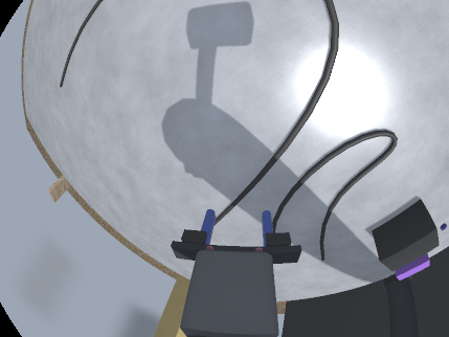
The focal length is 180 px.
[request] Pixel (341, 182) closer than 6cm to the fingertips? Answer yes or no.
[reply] no
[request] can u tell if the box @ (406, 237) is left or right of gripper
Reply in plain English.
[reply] Compared with the jaws, the box @ (406, 237) is off to the right.
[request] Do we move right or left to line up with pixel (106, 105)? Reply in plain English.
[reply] Pixel (106, 105) is positioned to the gripper's left.
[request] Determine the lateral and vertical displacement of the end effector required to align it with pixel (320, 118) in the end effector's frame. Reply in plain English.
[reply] The horizontal and vertical correction to target pixel (320, 118) is 7.0cm right and 8.5cm up.
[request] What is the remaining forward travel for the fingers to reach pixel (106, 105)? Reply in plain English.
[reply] Measured along the approach axis, the fingertips are short of pixel (106, 105) by 6.1cm.
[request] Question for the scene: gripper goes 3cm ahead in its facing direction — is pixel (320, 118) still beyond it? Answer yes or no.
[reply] no
